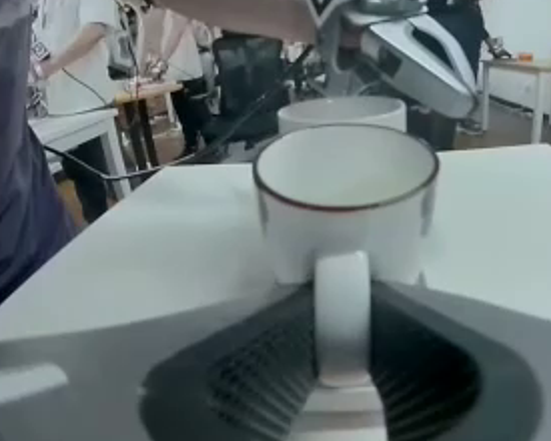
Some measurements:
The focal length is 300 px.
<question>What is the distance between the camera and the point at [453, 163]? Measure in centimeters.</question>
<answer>33.2</answer>
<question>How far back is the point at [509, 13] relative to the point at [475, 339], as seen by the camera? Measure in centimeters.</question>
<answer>196.1</answer>
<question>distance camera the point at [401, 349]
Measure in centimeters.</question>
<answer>9.2</answer>
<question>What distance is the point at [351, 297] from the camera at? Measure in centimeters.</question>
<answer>10.6</answer>
